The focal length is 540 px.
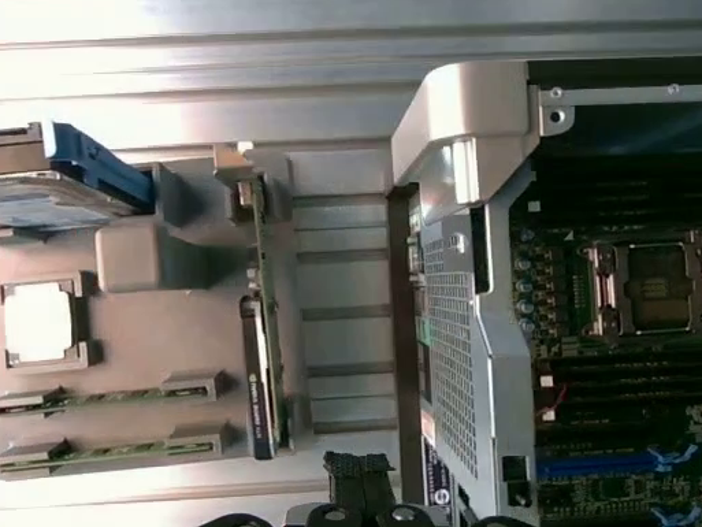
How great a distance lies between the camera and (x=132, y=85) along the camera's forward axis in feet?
1.244

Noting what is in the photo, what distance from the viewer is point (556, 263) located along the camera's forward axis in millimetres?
371

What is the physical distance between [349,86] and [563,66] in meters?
0.195

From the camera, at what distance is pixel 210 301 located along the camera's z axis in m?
0.365

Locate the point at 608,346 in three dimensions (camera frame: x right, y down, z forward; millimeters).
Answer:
(176, 57, 373)

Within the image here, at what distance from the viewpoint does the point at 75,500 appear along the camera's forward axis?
0.363 metres

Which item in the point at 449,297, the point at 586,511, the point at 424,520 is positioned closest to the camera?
the point at 424,520

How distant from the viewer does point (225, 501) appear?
369mm

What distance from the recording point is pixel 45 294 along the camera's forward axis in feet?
1.135

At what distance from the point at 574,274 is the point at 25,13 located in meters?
0.429

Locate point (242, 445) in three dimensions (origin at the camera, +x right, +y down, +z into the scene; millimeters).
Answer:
(-74, 124, 364)

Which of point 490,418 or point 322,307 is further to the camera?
point 322,307

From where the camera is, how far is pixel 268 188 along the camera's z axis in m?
0.341

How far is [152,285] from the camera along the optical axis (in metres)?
0.230

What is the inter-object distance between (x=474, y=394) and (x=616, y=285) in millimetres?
185

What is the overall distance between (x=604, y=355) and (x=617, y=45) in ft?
0.741

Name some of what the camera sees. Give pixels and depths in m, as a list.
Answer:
- grey holder (144, 327): 0.362 m

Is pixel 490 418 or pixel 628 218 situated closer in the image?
pixel 490 418
